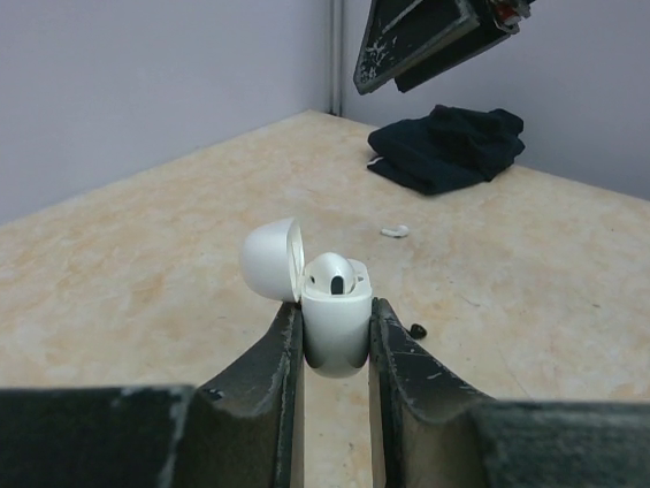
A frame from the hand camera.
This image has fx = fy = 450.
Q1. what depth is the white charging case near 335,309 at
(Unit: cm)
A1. 12 cm

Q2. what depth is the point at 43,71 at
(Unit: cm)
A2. 54 cm

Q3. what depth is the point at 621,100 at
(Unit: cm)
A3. 63 cm

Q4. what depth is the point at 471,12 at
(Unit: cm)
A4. 22 cm

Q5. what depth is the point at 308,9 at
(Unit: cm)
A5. 83 cm

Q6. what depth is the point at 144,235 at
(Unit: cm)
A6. 54 cm

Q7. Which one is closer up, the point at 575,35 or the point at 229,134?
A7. The point at 575,35

